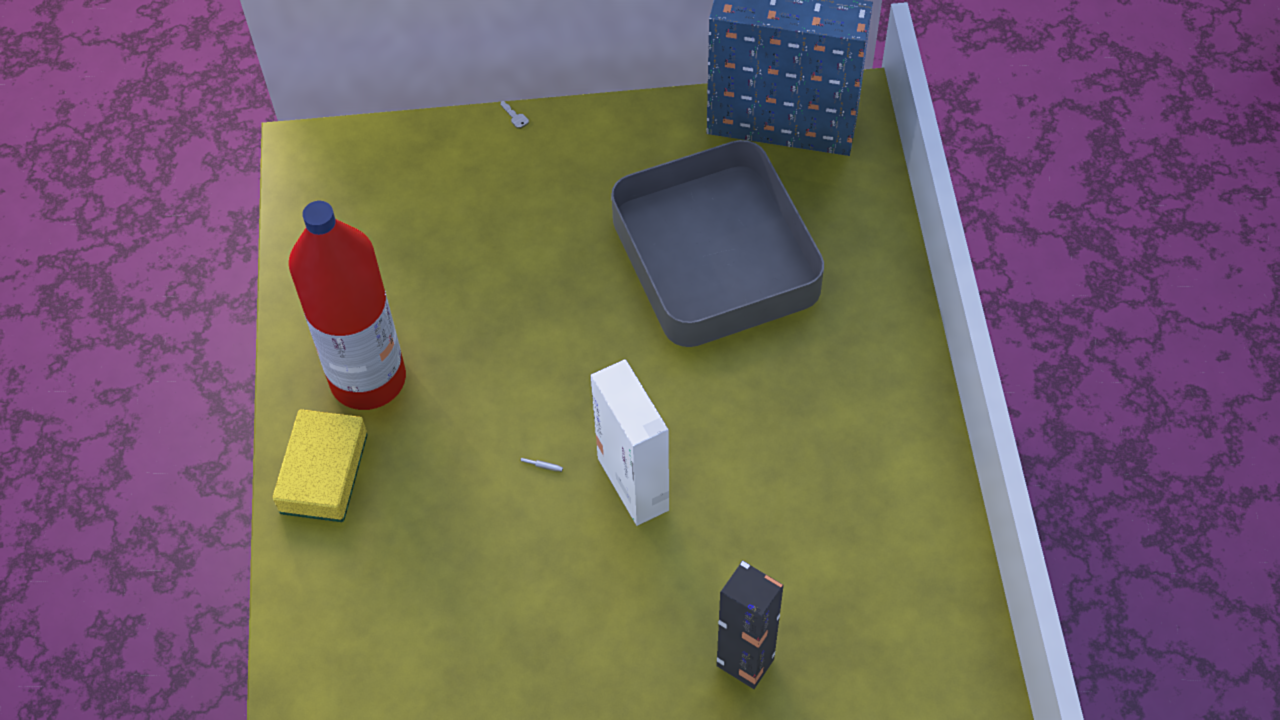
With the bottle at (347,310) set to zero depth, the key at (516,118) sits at 0.38 m.
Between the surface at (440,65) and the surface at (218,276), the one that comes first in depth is the surface at (440,65).
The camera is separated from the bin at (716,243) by 2.01 m.
